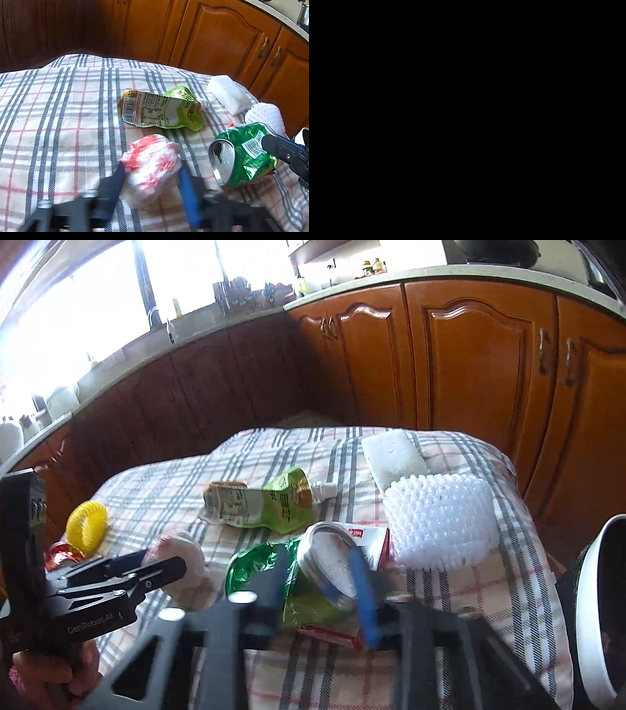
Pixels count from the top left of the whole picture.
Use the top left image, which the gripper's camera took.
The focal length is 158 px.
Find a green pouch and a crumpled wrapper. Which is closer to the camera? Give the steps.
Green pouch: pixel (163, 109), depth ≈ 19.7 cm
Crumpled wrapper: pixel (151, 168), depth ≈ 10.4 cm
Comparison: 10.4 < 19.7
Closer to the camera: crumpled wrapper
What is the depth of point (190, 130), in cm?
20.9
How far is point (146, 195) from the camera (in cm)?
9.9
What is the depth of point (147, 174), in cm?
10.2
